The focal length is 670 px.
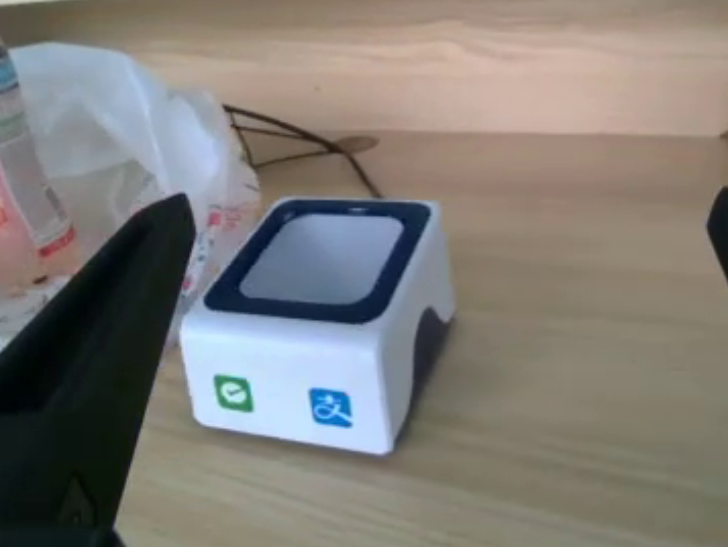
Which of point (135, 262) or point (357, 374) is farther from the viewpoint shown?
point (357, 374)

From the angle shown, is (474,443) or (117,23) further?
(117,23)

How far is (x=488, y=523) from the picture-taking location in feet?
0.809

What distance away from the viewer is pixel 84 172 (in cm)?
50.8

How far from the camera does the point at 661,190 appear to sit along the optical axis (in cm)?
44.5

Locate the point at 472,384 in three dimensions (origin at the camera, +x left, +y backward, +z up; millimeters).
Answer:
(-51, -311, -51)

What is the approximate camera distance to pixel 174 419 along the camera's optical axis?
1.054 ft

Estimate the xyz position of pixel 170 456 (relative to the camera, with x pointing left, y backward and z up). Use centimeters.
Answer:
(8.4, -30.2, -7.9)

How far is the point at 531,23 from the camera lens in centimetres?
53.1

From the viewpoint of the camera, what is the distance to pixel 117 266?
0.099m

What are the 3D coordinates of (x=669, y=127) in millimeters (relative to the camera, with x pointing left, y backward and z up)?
(-249, -522, 118)

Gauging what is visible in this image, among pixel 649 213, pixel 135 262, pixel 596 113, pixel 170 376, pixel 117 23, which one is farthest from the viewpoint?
pixel 117 23

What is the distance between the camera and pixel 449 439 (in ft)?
0.933

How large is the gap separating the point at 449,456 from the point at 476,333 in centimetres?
8.3

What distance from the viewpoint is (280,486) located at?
0.912 ft

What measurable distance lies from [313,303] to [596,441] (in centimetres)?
12.9

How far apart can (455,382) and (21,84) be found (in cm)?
36.6

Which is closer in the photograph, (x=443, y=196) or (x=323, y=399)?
(x=323, y=399)

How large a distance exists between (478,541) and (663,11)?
42.4 centimetres

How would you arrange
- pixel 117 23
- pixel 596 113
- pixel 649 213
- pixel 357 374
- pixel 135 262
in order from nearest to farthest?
pixel 135 262 → pixel 357 374 → pixel 649 213 → pixel 596 113 → pixel 117 23

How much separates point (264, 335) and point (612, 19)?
1.302 ft

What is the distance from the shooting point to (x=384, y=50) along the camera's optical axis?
598 mm

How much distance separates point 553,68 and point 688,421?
359 mm
